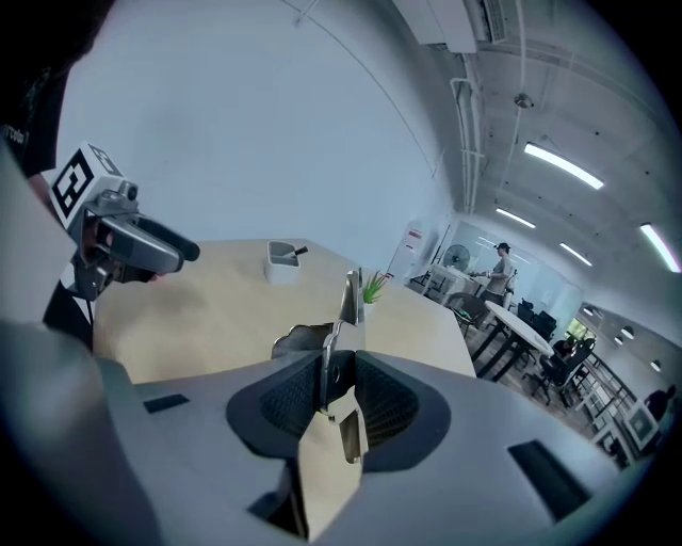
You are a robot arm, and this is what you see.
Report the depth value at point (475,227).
3.803 m or so.
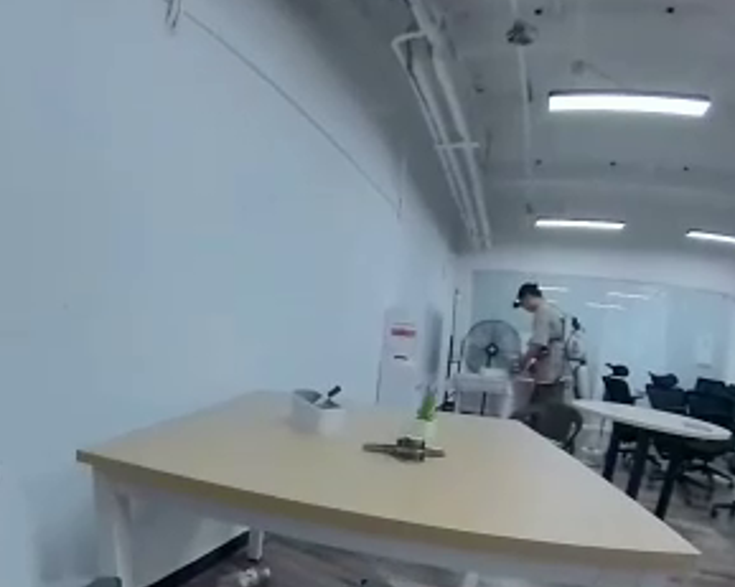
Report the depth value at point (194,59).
1.280 m or so.
